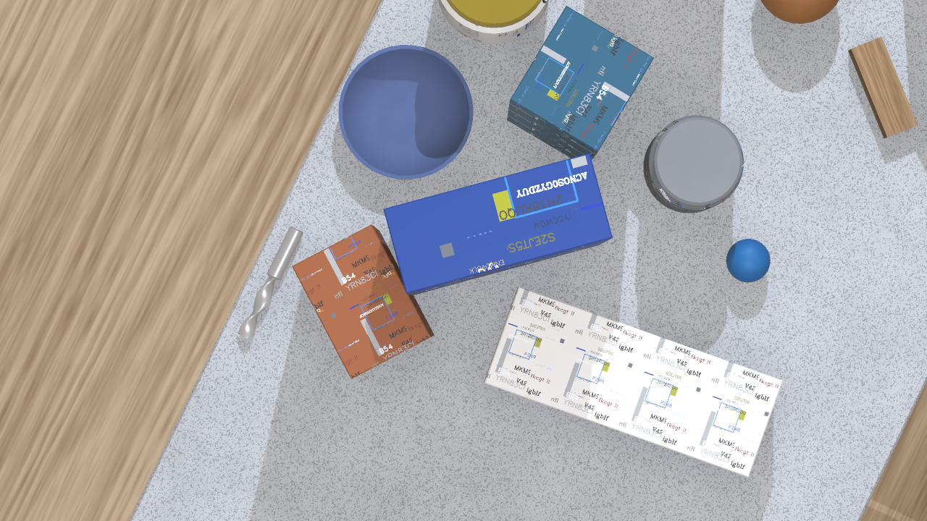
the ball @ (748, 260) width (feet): 0.1
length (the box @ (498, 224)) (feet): 0.5
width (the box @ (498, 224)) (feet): 0.2
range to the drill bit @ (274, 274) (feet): 7.1
